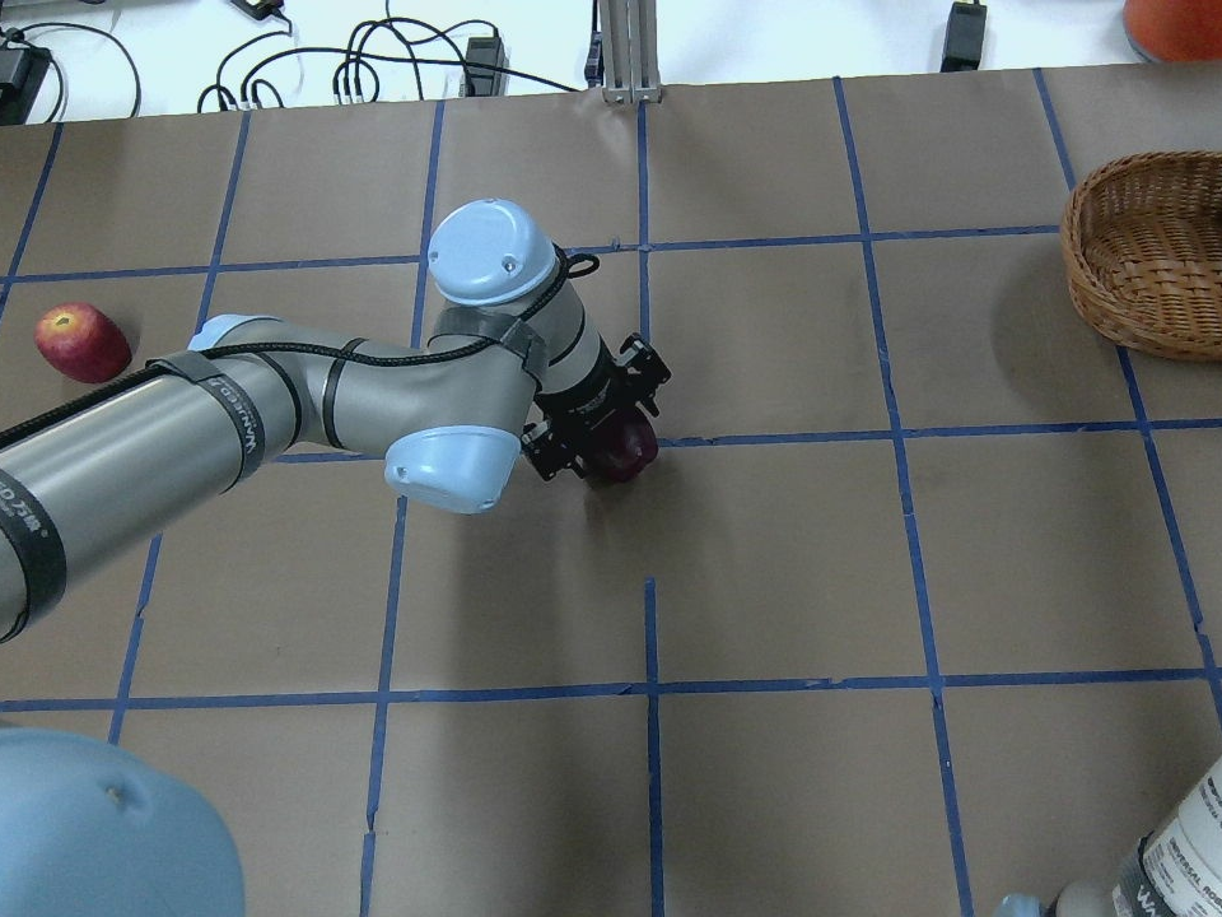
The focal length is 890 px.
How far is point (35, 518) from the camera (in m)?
0.371
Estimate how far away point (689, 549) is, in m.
0.835
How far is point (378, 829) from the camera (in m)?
0.749
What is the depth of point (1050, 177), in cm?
99.0
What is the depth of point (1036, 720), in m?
0.757
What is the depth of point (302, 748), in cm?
77.8
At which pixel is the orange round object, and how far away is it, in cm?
(1172, 31), 110.1 cm
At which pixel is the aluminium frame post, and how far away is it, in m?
(628, 28), 0.972 m
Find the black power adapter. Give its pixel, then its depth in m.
(1, 87), 1.226 m
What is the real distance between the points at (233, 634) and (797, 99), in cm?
84.9
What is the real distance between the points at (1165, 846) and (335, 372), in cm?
53.3
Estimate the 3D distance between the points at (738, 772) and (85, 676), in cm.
60.1
